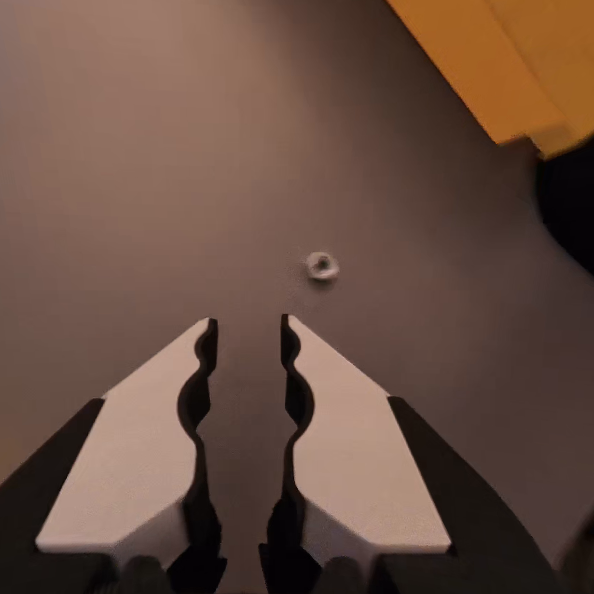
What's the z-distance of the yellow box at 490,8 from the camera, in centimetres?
23.5 cm
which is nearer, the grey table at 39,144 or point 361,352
the grey table at 39,144
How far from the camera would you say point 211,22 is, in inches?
9.7 in
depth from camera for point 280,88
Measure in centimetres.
25.7 cm
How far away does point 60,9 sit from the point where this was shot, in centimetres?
22.1 cm
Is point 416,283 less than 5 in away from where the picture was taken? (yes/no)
no
